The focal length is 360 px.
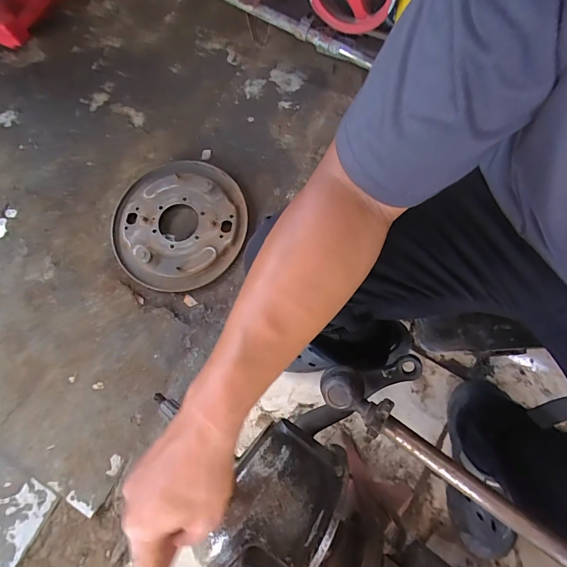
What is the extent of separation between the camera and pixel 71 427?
2.359 feet

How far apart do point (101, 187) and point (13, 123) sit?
0.955 ft

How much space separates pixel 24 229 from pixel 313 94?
2.392 feet

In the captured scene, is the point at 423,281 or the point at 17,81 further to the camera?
the point at 17,81

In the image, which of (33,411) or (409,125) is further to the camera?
(33,411)

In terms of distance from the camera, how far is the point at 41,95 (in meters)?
0.872

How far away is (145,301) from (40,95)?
1.970 ft

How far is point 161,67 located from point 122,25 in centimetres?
15.5

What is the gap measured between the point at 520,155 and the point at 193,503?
1.046ft

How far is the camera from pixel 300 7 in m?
0.727

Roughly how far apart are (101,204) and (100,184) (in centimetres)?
5.2

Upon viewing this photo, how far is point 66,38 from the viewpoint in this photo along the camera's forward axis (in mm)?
894

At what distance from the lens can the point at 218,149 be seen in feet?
2.699

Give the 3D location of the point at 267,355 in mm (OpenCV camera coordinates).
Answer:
(-12, 52, 267)

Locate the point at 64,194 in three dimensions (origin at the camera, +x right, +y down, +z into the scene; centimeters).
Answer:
(-51.2, -20.7, 82.7)

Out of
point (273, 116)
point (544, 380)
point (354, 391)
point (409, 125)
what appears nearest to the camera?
point (409, 125)

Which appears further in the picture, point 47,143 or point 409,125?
point 47,143

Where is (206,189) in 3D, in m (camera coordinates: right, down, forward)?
(-0.169, -0.209, 0.786)

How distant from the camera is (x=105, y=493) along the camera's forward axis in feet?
2.260

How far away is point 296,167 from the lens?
79.9cm

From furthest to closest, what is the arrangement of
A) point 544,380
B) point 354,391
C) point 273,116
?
point 273,116, point 544,380, point 354,391

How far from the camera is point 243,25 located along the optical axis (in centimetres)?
81.2

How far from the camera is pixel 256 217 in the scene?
0.789m
